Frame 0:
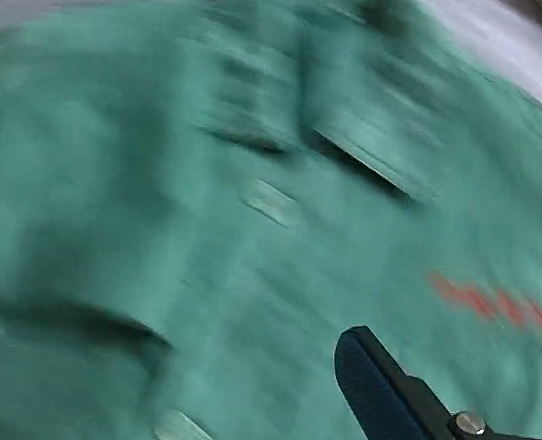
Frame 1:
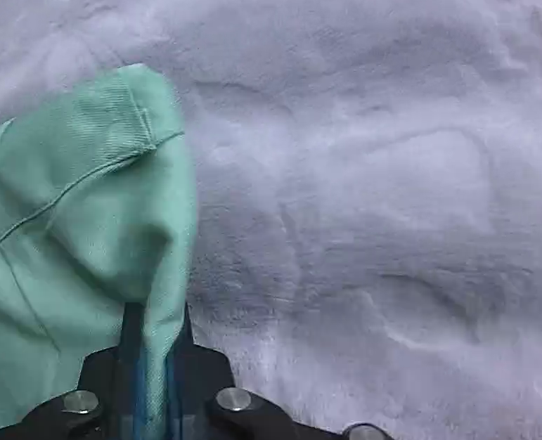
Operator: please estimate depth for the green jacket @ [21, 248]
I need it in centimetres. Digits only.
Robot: 11.8
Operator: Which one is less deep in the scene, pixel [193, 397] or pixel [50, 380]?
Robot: pixel [193, 397]
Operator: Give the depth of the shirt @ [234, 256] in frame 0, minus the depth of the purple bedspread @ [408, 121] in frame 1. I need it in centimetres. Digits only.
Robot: 7.4
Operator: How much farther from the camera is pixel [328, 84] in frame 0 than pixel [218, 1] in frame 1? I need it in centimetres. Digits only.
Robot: 9.9
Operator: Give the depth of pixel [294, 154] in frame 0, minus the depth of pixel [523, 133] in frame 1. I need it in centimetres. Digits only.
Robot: 11.4
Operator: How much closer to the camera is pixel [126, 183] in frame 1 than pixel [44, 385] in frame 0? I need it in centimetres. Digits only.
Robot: 3.2
